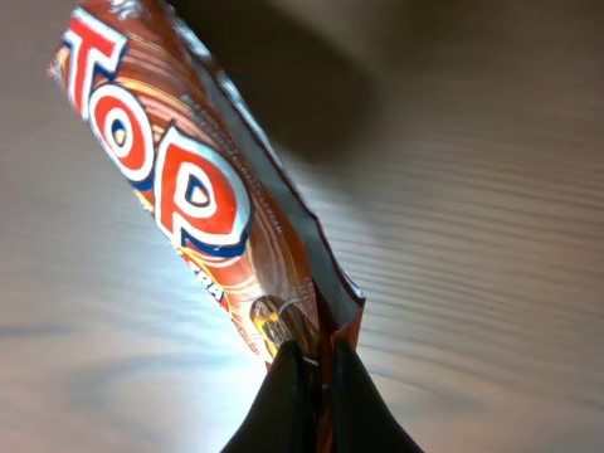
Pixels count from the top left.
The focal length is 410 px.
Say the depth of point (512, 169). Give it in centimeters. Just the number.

16.2

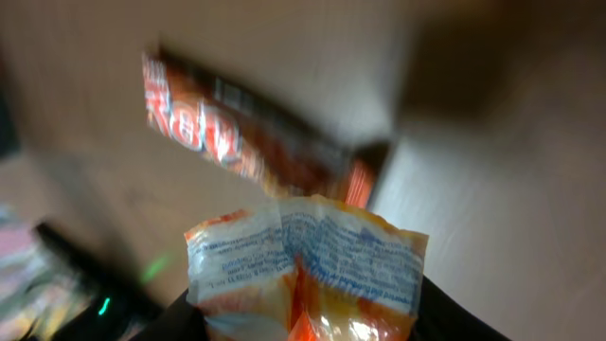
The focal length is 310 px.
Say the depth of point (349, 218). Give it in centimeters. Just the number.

6.8

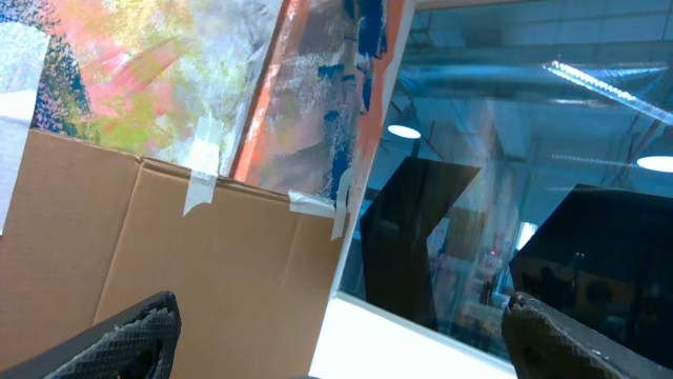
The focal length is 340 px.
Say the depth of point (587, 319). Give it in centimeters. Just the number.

69.6

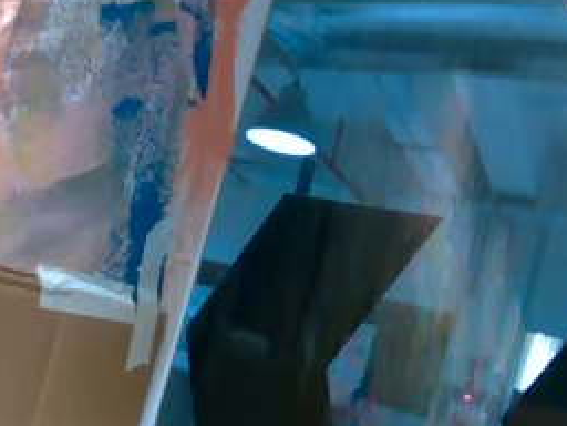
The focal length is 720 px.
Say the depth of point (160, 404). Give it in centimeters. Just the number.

95.2

